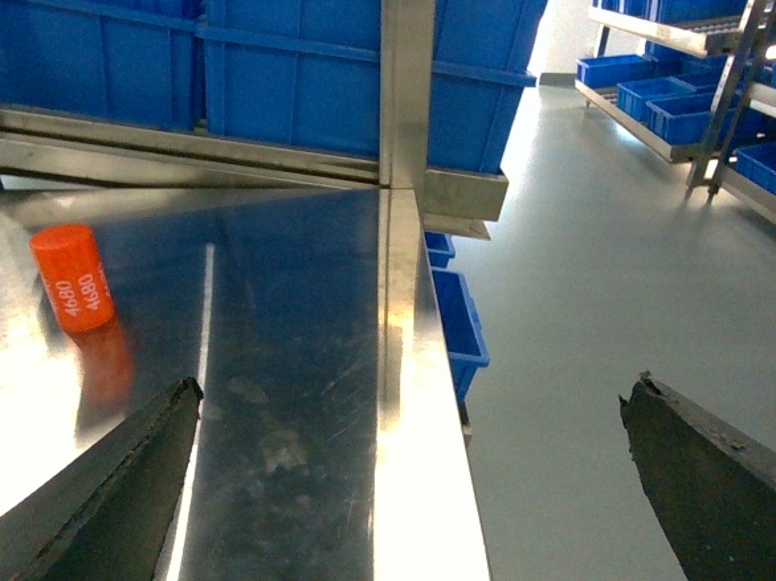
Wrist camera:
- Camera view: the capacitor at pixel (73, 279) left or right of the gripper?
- Left
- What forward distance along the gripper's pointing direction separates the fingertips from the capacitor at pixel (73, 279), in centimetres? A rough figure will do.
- Approximately 30 centimetres
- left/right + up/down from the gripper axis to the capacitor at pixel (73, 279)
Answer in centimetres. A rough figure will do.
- 25 centimetres to the left; 15 centimetres down
